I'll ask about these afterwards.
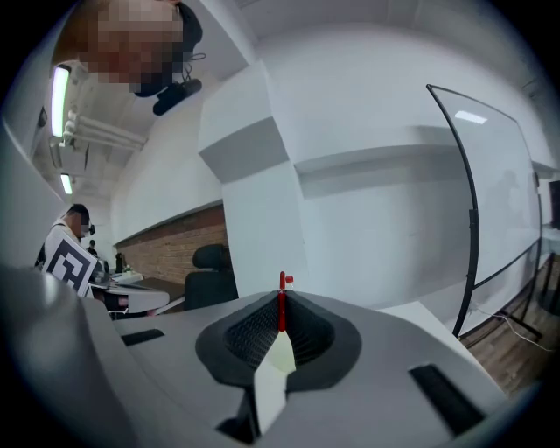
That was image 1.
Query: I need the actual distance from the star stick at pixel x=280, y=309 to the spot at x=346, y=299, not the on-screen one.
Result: 729 millimetres.
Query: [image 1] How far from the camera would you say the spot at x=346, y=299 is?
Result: 629 millimetres.
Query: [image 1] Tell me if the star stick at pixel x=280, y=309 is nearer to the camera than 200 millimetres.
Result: Yes.
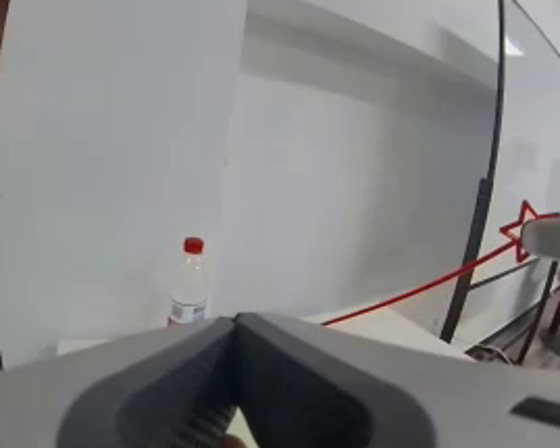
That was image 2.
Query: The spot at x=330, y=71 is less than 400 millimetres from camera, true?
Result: No.
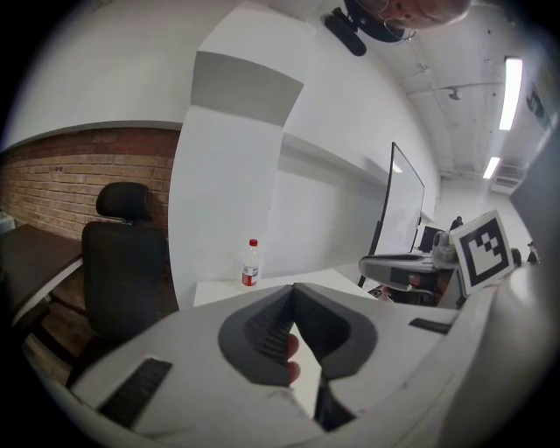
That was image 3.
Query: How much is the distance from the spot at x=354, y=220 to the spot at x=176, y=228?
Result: 1220 millimetres.
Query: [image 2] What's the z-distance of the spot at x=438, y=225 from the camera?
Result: 1261 millimetres.
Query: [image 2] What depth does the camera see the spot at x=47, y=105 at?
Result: 364 millimetres.
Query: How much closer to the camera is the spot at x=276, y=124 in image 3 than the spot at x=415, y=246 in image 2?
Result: 728 millimetres.
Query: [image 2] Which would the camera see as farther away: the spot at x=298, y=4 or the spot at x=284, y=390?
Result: The spot at x=298, y=4.
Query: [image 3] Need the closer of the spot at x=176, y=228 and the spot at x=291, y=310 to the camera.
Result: The spot at x=291, y=310.
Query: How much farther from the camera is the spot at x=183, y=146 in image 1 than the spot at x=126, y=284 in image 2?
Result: 357 millimetres.
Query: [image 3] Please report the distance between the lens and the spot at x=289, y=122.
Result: 518 millimetres.
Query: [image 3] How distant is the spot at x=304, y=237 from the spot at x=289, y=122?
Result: 682 millimetres.
